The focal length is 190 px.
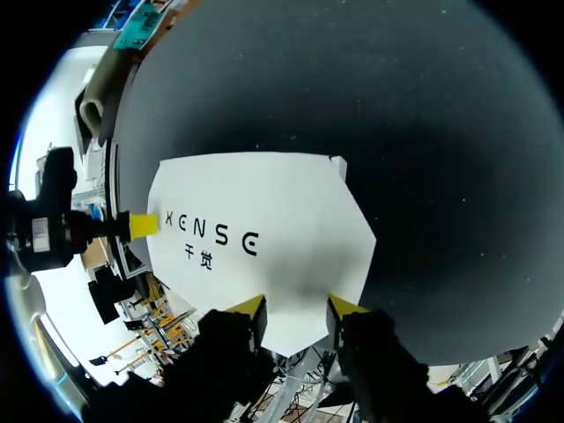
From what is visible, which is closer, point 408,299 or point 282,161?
point 282,161

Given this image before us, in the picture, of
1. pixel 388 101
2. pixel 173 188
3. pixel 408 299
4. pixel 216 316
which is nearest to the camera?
pixel 216 316

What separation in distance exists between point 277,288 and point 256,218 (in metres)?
0.050

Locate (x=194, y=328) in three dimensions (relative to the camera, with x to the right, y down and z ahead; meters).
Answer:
(-1.352, 1.396, 1.957)

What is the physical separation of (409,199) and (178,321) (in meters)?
1.939

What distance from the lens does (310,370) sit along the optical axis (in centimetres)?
85.2

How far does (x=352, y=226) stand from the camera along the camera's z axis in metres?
0.107

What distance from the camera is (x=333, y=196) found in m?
0.104

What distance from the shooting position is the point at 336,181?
0.102 m

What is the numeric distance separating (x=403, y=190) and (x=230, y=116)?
18.1 centimetres

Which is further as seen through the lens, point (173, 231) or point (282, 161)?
point (173, 231)

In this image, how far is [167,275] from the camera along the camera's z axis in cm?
17.2

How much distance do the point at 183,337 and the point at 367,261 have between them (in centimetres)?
328.4

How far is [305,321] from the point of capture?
0.124 meters

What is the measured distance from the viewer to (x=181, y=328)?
7.163 feet

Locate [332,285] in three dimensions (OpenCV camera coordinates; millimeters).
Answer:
(26, 40, 117)

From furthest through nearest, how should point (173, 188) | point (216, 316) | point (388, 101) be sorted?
point (173, 188)
point (388, 101)
point (216, 316)

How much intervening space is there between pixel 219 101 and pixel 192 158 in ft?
0.284

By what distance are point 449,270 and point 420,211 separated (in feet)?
0.199

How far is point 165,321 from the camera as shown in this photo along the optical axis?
2.059 meters

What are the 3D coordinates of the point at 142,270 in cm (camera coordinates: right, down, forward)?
(-113.9, 34.3, 101.0)

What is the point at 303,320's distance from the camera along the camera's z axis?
0.406ft

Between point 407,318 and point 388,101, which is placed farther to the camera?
point 407,318
